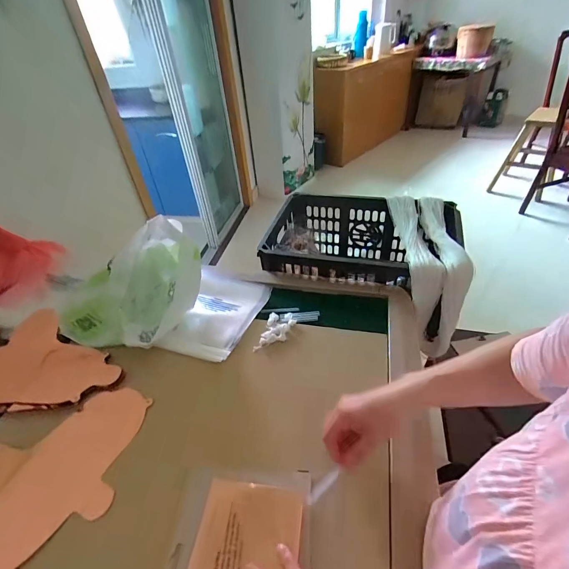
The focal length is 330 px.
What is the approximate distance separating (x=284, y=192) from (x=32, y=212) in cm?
194.7

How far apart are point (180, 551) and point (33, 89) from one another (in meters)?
1.391

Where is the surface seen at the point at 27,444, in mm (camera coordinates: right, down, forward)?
(-375, 233, 477)

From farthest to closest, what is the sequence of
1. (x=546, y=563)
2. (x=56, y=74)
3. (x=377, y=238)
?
(x=56, y=74) → (x=377, y=238) → (x=546, y=563)

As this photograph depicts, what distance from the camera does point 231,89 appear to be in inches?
97.30

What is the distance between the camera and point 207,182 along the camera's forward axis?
2211mm

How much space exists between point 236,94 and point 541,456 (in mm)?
2875

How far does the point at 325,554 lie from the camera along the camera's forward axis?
0.360 meters

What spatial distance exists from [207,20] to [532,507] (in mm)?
2888

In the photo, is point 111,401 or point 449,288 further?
point 449,288

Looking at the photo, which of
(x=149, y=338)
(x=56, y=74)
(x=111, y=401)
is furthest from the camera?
(x=56, y=74)

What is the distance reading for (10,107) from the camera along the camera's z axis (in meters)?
1.090

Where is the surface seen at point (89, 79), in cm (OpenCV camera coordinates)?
(-66.3, -69.5, 110.8)

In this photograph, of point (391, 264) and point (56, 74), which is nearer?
point (391, 264)

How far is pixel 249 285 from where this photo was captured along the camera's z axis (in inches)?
28.55

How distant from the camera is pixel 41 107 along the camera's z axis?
112.1 centimetres

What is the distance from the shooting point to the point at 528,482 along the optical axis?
23.8 cm

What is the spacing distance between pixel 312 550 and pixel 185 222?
7.359 feet

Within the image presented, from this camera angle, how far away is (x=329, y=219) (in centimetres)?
96.2

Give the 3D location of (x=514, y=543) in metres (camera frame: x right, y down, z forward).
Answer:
(0.160, 0.180, 0.227)

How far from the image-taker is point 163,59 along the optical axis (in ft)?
6.017

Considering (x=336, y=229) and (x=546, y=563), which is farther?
(x=336, y=229)

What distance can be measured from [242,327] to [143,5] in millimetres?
2066
